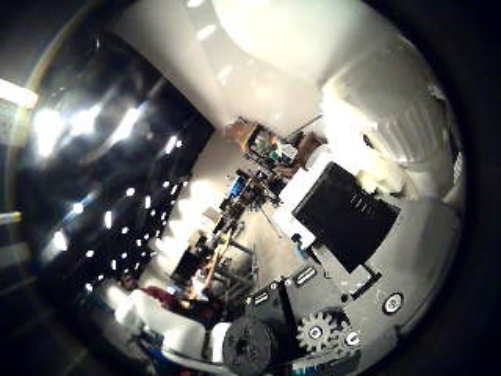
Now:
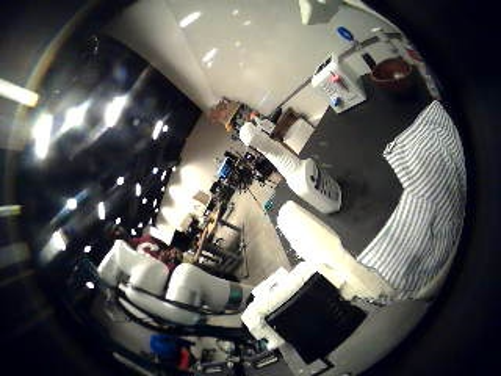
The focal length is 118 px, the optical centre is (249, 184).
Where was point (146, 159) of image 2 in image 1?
[158, 172]
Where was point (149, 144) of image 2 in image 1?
[161, 157]
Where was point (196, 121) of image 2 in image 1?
[209, 138]
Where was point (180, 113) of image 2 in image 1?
[194, 129]
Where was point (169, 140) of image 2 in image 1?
[182, 154]
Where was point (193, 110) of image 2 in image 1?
[205, 126]
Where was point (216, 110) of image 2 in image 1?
[232, 129]
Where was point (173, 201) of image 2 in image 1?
[181, 215]
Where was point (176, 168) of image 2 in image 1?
[186, 182]
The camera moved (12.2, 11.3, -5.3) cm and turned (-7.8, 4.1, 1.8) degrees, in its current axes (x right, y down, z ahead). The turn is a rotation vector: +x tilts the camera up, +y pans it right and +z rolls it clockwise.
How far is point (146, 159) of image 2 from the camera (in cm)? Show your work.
In image 1: (158, 172)
Lens distortion: too large to triangulate
Depth by eye ≈ 345.4 cm
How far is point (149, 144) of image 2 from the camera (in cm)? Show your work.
In image 1: (161, 157)
Lens distortion: too large to triangulate
Depth by eye ≈ 327.8 cm
